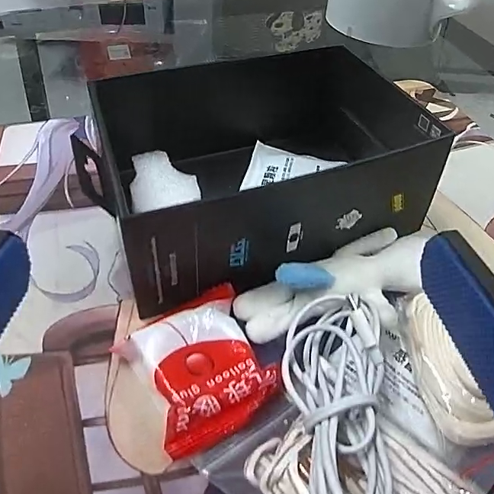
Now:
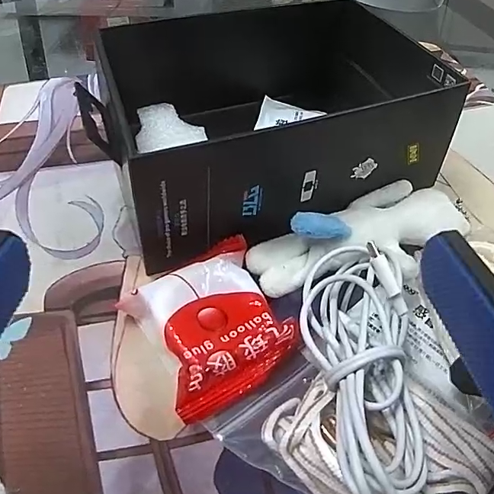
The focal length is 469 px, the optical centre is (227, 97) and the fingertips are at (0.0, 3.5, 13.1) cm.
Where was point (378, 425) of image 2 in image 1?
[354, 464]
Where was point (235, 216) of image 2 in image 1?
[223, 266]
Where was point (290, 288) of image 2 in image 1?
[275, 334]
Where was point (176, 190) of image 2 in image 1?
[165, 245]
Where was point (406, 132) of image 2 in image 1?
[392, 181]
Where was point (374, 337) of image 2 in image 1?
[350, 384]
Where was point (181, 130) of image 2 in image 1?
[173, 179]
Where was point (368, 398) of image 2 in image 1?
[342, 442]
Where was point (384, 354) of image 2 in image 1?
[358, 403]
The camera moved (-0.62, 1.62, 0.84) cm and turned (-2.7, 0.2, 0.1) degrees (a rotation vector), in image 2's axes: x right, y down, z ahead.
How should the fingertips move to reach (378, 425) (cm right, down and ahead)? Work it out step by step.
Same point in image 1: (354, 464)
Lens distortion: noticeable, but triangulation still works here
Without the rotation = (354, 464) rotated by (2.7, -0.2, -0.1) degrees = (348, 429)
Disparity in x = 348 - 378 = -30 px
Pixels from centre = 348 - 227 = 121 px
Depth = (focal length · move right - pixels from centre · move ahead) / disparity = (469 · (-0.62) - 121 · 0.84) / (-30) = (-290.78 - 101.64) / (-30) = -392.42 / (-30) = 13.1 cm
Right of the camera ≈ 5.4 cm
Down from the camera ≈ 11.7 cm
Offset = (right, down, depth) - fingertips = (5.4, 11.7, 13.1) - (0.0, 3.5, 13.1) = (5.4, 8.2, 0.0) cm
Is that point where the fingertips would close? no
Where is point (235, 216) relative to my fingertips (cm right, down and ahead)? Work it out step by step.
Same point in image 1: (223, 266)
Lens distortion: too large to triangulate
Depth by eye ≈ 20.3 cm
Right of the camera = (x - centre x) · depth / focal length = (235 - 227) · 20.3 / 469 = 0.3 cm
Down from the camera = (y - centre y) · depth / focal length = (216 - 97) · 20.3 / 469 = 5.2 cm
Offset = (right, down, depth) - fingertips = (0.3, 5.2, 20.3) - (0.0, 3.5, 13.1) = (0.3, 1.7, 7.2) cm
Is that point where the fingertips would close? no
